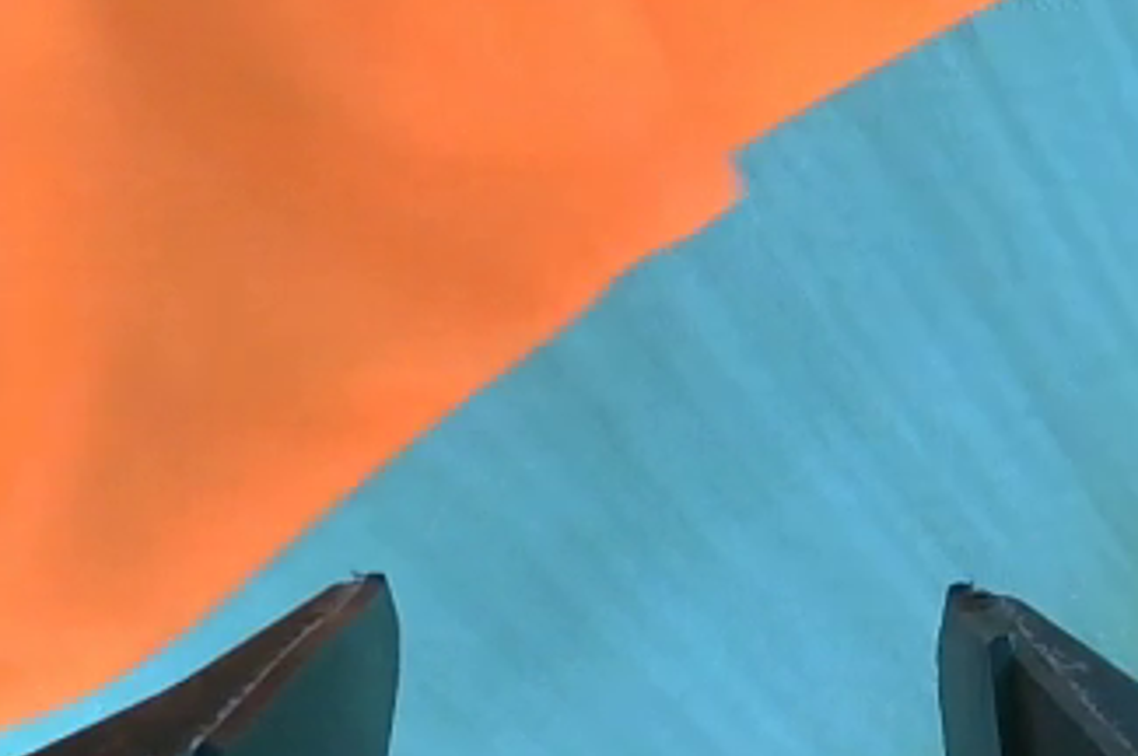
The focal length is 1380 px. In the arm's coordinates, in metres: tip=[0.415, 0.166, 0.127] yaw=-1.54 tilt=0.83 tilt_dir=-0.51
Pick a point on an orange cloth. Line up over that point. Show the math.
Orange cloth: pixel (145, 47)
Spot straight below the gripper: (377, 453)
Error right in the image: about -0.037 m
Error up in the image: about 0.066 m
Image right, in the arm's axes = (cos(yaw), sin(yaw)) = (cos(-1.54), sin(-1.54)) = (0.031, -1.000)
Image up, in the arm's axes = (-sin(yaw), cos(yaw)) = (1.000, 0.031)
Move = error right * image right + error up * image up = -0.037 * (0.031, -1.000) + 0.066 * (1.000, 0.031) = (0.065, 0.039) m
New position = tip + move = (0.415, 0.166) + (0.065, 0.039) = (0.480, 0.205) m
Distance to move = sqrt(0.065^2 + 0.039^2) = 0.076 m
Already lined up (within 0.02 m)? 0.076 >= 0.02, so no
